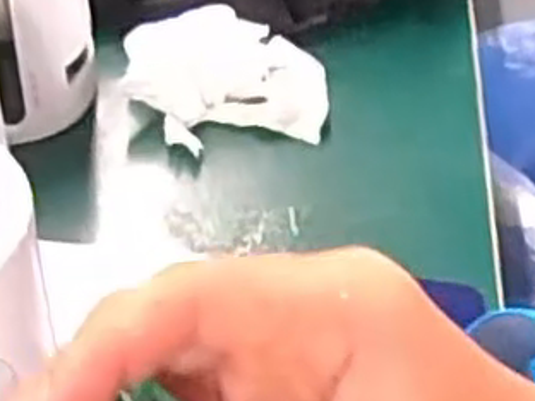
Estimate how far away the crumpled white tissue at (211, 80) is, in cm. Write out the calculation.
Endpoints: (118, 83), (327, 83)
True size ~ 9.2 cm
Apparent size = 327 - 118 = 209 px
Focal length ~ 1120 px
Depth = focal length * true size / apparent size = 1120 * 9.2 / 209 = 49.3 cm
